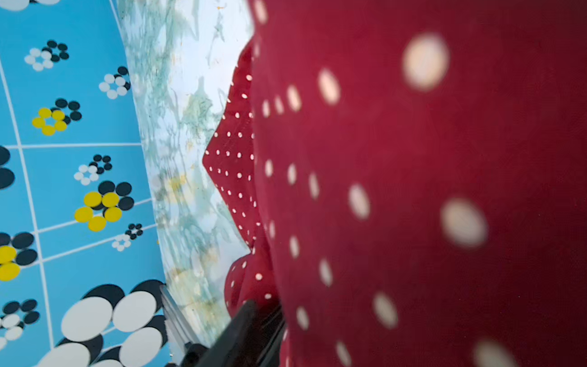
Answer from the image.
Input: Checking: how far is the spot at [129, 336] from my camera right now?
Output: Seen from the camera, the spot at [129, 336] lies at a depth of 0.734 m.
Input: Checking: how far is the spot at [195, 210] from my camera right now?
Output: Seen from the camera, the spot at [195, 210] lies at a depth of 0.380 m.
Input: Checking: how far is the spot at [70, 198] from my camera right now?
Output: Seen from the camera, the spot at [70, 198] lies at a depth of 0.635 m.
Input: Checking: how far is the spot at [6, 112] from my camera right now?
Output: Seen from the camera, the spot at [6, 112] lies at a depth of 0.565 m.
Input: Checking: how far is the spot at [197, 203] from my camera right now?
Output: Seen from the camera, the spot at [197, 203] lies at a depth of 0.368 m.
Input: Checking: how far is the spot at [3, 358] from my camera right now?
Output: Seen from the camera, the spot at [3, 358] lies at a depth of 0.621 m.
